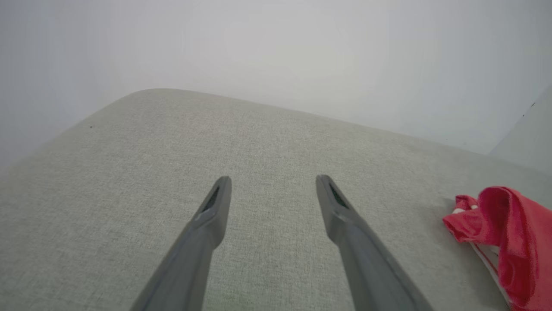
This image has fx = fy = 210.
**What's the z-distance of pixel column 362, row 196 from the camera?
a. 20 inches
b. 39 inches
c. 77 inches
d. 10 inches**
d.

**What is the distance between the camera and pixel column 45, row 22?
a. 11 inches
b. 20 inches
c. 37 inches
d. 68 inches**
b.

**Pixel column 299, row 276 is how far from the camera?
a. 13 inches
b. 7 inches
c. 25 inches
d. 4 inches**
b.

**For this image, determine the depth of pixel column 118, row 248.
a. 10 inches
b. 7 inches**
b.

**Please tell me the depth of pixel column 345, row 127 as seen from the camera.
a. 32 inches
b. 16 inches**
b.

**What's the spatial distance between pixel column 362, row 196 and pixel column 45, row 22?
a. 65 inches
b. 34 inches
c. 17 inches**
b.

